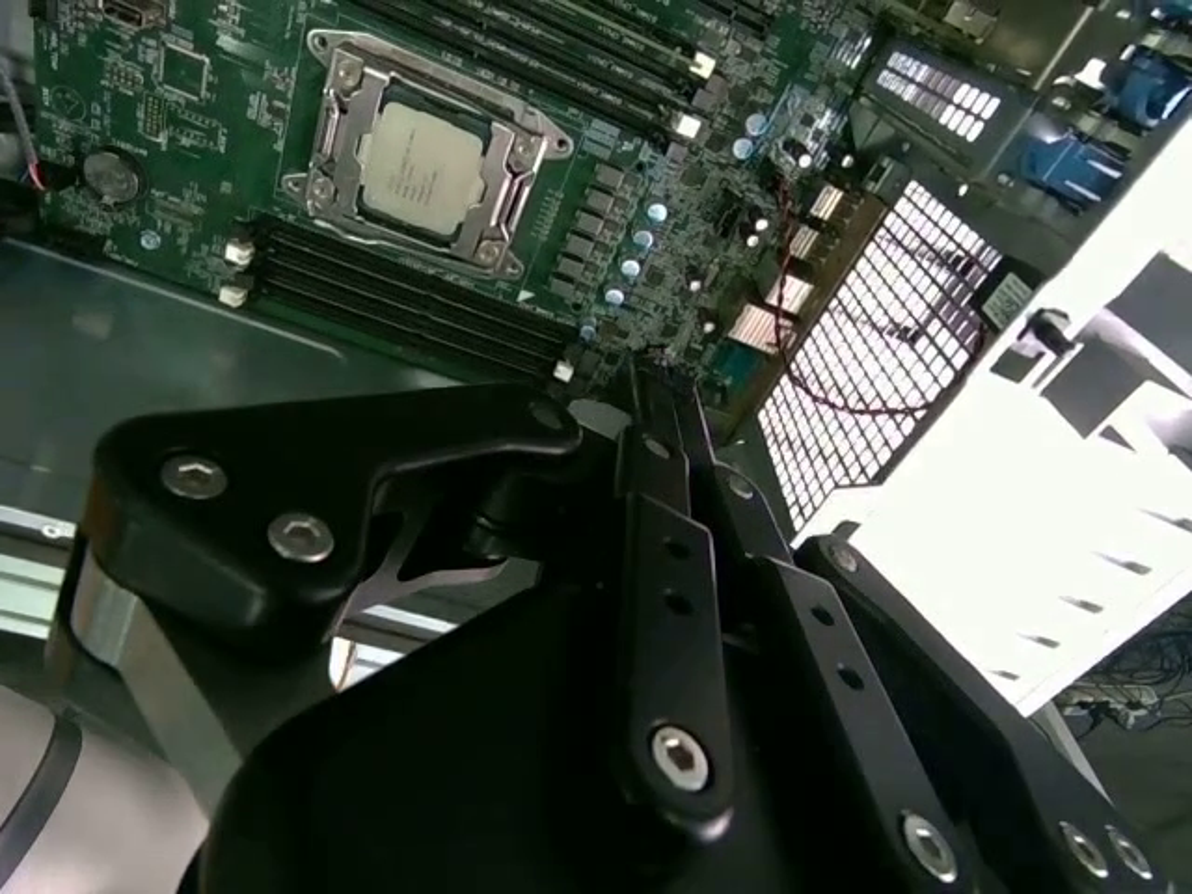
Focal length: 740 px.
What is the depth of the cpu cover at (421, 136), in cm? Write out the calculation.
Actual size ≈ 7.5 cm
Endpoints: (376, 245), (450, 70)
Apparent size = sqrt((450 - 376)^2 + (245 - 70)^2) = 190 px
Depth = focal length * actual size / apparent size = 740 * 7.5 / 190 = 29.2 cm
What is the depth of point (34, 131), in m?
0.284
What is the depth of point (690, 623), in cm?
8.0
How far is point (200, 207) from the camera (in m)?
0.302
